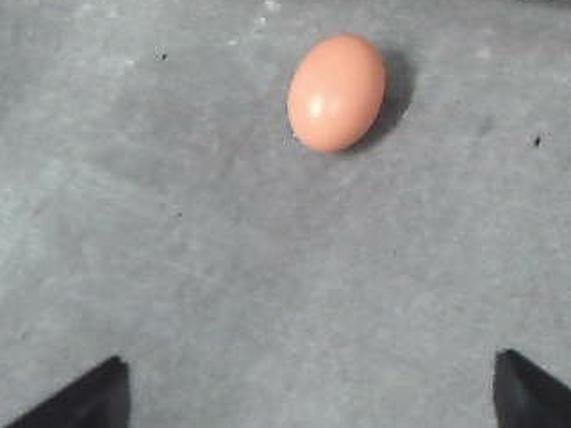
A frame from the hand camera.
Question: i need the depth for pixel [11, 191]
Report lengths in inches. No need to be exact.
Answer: 18 in

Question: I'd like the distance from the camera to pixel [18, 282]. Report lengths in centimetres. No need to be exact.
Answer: 43 cm

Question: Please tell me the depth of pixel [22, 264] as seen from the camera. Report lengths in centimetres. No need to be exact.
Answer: 43 cm

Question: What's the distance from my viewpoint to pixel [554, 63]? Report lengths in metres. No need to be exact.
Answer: 0.36 m

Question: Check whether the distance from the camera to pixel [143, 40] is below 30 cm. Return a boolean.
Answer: false

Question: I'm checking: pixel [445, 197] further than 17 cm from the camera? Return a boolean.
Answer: true

